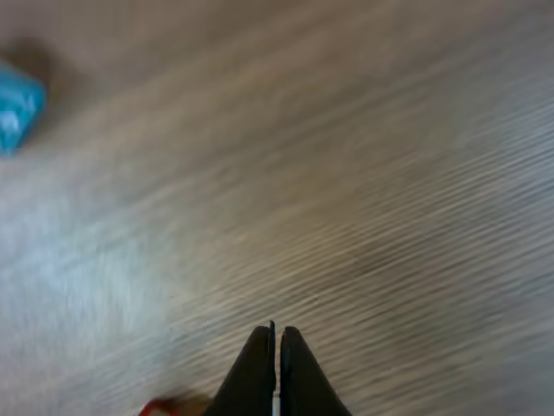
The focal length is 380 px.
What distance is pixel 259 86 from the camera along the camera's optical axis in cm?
13.8

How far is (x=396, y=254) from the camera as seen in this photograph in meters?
0.137

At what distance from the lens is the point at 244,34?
0.137 metres

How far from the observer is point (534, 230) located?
0.134 meters

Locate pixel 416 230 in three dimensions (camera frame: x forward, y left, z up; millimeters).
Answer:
(136, -51, -8)

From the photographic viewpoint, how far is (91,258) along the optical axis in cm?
14.3

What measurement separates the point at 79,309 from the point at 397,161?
133mm

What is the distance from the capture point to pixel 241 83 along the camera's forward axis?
13.8cm

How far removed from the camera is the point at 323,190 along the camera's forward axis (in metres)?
0.137

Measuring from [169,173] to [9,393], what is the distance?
0.355 feet

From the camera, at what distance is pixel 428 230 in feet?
0.446

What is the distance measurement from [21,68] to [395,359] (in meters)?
0.179

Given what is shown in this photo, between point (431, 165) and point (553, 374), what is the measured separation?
0.088m

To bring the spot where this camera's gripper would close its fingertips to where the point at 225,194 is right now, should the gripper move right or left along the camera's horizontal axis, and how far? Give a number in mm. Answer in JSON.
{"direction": "left", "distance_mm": 19}

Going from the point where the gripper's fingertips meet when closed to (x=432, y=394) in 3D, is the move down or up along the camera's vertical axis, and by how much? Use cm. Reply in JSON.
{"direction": "down", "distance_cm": 3.4}

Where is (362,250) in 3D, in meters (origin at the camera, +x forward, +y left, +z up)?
(0.137, -0.032, -0.015)

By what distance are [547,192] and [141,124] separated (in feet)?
0.495

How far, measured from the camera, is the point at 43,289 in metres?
0.145

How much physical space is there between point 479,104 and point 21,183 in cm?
17.5

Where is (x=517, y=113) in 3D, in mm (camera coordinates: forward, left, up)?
(134, -87, 34)

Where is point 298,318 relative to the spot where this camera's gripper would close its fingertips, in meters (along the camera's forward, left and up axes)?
(0.045, -0.008, -0.006)

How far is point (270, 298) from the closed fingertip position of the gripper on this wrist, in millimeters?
45
